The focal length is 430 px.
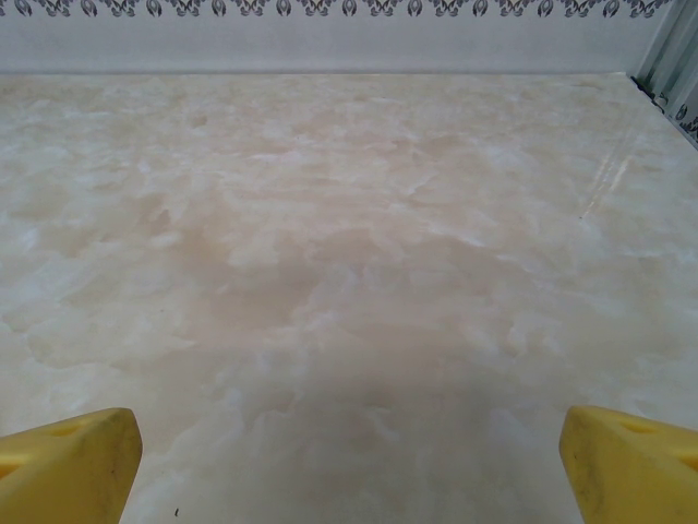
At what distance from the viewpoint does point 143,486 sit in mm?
159

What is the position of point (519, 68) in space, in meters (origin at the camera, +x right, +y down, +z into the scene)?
(0.165, -0.192, 0.411)

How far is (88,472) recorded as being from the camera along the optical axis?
0.254ft

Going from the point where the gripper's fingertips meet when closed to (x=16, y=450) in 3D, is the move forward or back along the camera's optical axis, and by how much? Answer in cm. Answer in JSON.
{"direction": "back", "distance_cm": 2.1}

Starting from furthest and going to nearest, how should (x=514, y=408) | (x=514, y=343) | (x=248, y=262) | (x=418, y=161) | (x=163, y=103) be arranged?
(x=163, y=103)
(x=418, y=161)
(x=248, y=262)
(x=514, y=343)
(x=514, y=408)

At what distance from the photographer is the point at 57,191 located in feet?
0.90

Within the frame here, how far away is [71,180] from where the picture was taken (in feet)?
0.93

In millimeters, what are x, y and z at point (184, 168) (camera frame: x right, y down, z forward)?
(-112, -67, 292)

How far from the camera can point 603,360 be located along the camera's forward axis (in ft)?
0.64

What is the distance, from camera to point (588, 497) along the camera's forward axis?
0.09 m

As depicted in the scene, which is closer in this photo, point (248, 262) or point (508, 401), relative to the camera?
point (508, 401)

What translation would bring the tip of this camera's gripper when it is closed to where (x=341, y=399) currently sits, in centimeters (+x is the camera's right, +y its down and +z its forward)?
(-0.4, 2.1, 8.8)

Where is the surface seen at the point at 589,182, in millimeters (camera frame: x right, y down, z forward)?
(159, -55, 281)

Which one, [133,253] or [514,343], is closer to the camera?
[514,343]

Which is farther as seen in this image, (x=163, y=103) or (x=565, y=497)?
(x=163, y=103)

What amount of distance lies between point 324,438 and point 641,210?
0.24 m

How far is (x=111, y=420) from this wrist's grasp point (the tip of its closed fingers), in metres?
0.05

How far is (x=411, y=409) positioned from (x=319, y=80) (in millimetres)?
306

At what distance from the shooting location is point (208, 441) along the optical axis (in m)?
0.17

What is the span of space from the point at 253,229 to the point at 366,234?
66 mm

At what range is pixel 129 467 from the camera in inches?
3.57

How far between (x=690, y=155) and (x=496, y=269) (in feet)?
0.65

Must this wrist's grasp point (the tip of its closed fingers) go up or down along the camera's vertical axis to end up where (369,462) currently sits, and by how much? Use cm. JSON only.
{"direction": "down", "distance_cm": 4.0}

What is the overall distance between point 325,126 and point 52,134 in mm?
206

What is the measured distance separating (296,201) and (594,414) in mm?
214

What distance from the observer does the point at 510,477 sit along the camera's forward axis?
0.528 feet

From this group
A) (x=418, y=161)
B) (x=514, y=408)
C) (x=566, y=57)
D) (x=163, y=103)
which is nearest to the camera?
(x=514, y=408)
